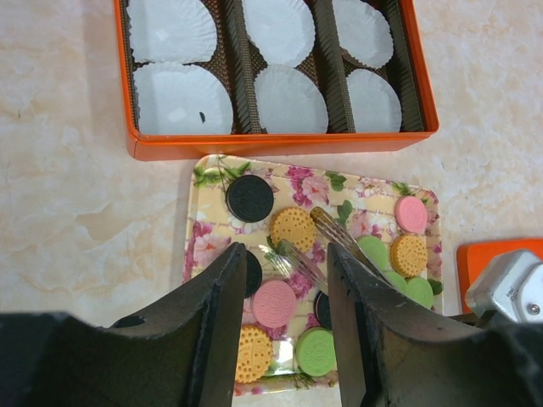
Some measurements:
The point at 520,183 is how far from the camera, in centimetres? 52.6 centimetres.
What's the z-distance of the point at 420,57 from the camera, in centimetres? 41.1 centimetres.
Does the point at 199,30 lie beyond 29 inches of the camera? No.
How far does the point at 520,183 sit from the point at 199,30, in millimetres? 490 millimetres.
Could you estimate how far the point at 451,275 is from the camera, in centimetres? 44.9 centimetres.
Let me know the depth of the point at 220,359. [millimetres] 88 millimetres.
